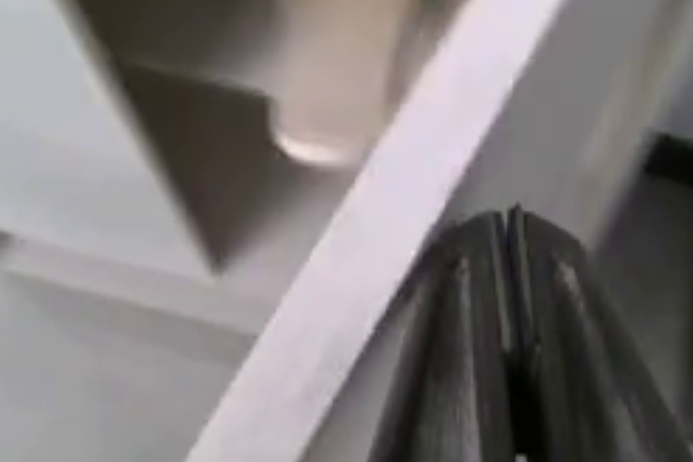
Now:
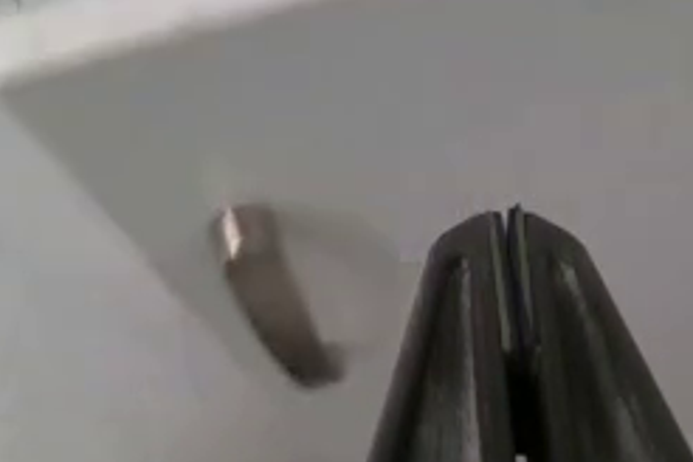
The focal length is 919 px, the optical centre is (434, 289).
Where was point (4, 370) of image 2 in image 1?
out of view
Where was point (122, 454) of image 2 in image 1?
out of view
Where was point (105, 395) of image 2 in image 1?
out of view
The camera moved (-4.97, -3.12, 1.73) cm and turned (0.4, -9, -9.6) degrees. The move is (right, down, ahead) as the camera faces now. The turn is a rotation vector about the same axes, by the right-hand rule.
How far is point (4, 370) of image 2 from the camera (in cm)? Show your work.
Match in image 1: out of view, so can't triangulate
Depth by eye ≈ 103.1 cm
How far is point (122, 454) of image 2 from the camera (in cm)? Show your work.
Match in image 1: out of view, so can't triangulate
Depth by eye ≈ 98.1 cm
